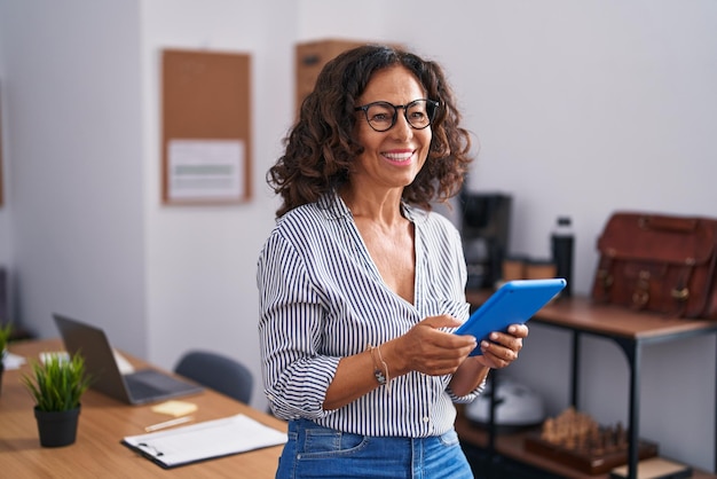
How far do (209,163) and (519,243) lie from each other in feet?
5.21

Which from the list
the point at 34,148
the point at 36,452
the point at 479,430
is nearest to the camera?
the point at 36,452

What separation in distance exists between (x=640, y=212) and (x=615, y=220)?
108 mm

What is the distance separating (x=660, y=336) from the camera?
3.10m

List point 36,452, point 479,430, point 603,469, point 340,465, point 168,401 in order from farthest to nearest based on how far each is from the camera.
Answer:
point 479,430 > point 603,469 > point 168,401 > point 36,452 > point 340,465

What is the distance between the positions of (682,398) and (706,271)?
1.86 ft

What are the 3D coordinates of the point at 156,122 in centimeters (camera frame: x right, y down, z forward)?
(-98, -57, 441)

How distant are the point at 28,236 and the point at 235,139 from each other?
5.99 feet

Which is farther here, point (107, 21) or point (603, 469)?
point (107, 21)

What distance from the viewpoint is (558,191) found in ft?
13.2

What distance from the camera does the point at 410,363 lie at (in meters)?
1.61

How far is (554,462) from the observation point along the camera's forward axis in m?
3.56

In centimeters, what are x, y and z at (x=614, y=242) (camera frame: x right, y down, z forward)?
(101, 1, 359)

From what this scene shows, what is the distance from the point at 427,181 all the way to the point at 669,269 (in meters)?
1.68

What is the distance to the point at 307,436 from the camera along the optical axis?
5.62ft

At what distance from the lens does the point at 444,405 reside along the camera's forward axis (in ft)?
6.00

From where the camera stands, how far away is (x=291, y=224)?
5.81ft

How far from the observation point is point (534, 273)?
3.80m

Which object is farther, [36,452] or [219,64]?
[219,64]

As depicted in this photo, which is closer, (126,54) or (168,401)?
(168,401)

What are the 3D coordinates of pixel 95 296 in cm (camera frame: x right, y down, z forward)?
(-143, 31, 495)

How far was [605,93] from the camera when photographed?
12.5ft

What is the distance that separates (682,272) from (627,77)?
0.87 m
